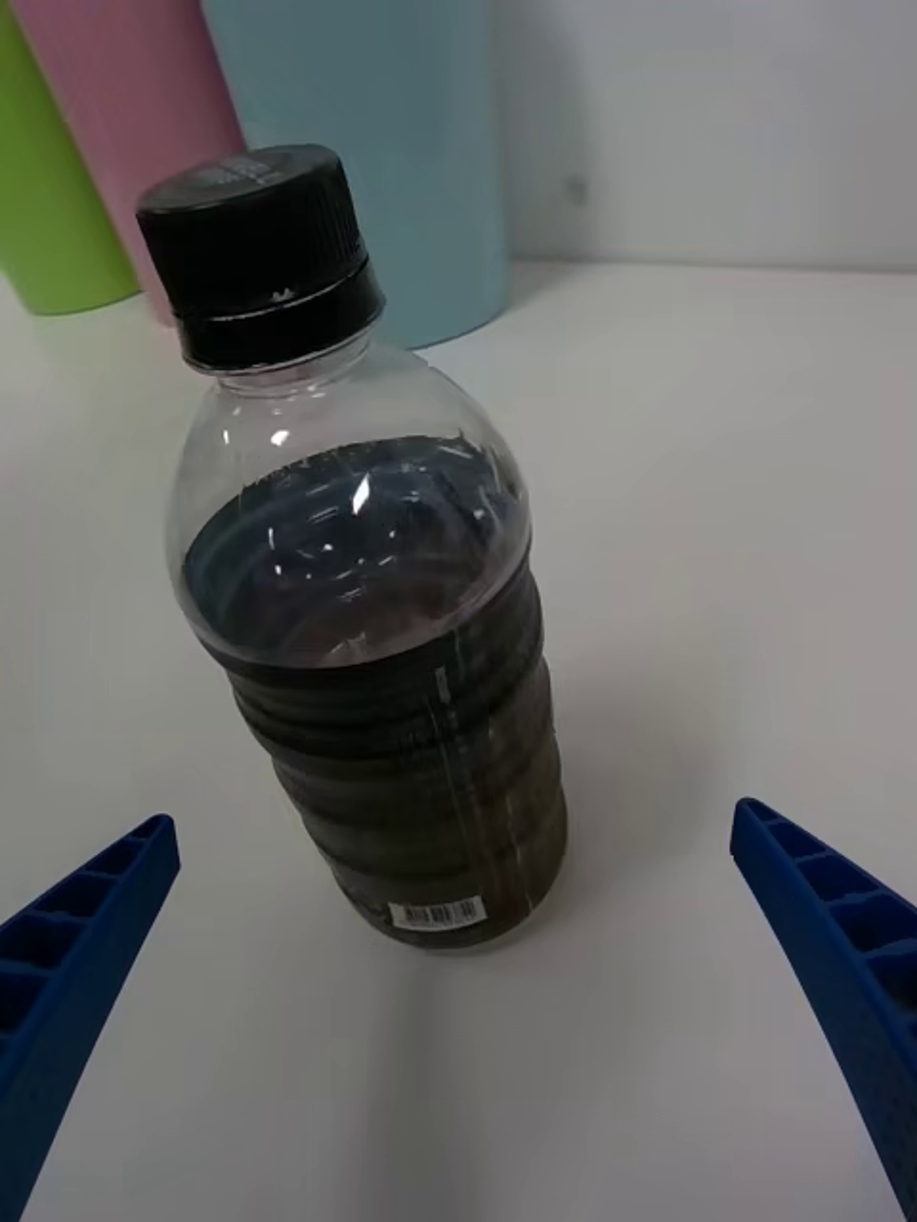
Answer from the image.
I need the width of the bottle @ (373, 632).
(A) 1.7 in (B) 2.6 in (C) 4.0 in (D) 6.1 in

B

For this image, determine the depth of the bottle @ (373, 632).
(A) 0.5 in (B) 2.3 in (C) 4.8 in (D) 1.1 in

C

